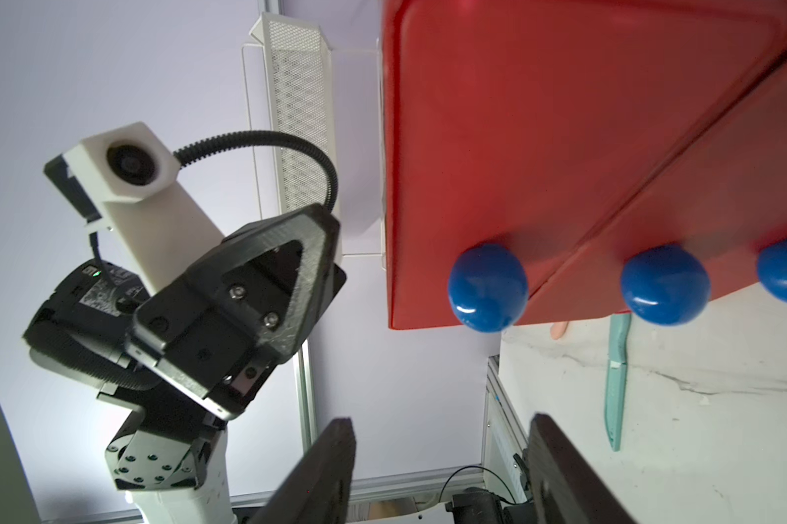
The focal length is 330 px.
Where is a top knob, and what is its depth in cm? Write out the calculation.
Position in the image: (487, 287)
Endpoints: (450, 303), (525, 275)
Span in pixels = sqrt((525 - 450)**2 + (303 - 275)**2) = 80 px
Physical span ~ 2.9 cm
Depth = focal length * physical span / span in pixels = 330 * 2.9 / 80 = 12.0 cm
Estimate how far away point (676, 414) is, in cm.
26.7
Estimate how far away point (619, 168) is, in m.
0.087
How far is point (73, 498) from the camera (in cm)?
68.0
